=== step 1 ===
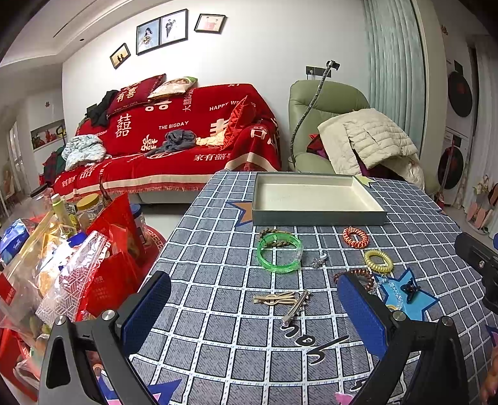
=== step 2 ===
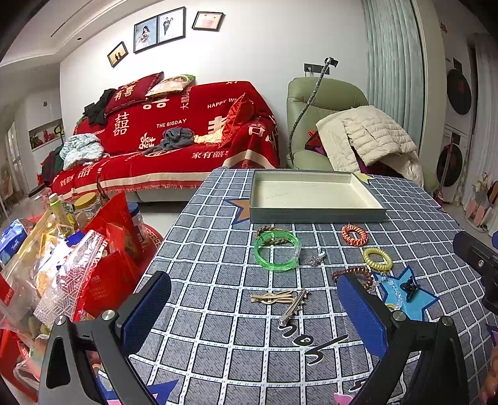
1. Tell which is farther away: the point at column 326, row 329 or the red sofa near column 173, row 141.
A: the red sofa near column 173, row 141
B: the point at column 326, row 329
A
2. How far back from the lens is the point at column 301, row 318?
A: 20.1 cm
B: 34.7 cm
A
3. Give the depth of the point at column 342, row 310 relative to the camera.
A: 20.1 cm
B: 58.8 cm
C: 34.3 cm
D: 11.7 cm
A
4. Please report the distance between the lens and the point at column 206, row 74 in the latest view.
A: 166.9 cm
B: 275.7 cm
A
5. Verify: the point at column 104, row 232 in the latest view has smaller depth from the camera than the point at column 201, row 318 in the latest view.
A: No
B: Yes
A
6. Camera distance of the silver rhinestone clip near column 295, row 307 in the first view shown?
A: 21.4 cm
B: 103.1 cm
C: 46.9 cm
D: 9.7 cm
A
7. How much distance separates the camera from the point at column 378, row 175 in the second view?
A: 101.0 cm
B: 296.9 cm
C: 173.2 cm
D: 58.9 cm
D
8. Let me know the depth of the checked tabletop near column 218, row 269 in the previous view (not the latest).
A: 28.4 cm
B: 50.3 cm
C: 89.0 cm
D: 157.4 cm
A
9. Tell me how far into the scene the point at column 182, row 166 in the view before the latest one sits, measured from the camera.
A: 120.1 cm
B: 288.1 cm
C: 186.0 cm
A
